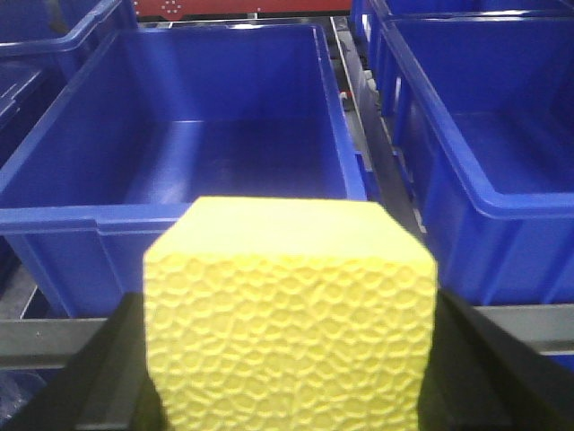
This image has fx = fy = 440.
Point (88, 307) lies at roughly 49.5 cm from the camera.
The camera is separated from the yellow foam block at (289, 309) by 8.1 cm.
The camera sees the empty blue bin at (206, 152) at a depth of 76.1 cm.
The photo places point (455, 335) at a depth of 9.1 cm.
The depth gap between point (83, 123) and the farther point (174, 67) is 19.6 cm.
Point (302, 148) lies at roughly 76.0 cm from the camera.
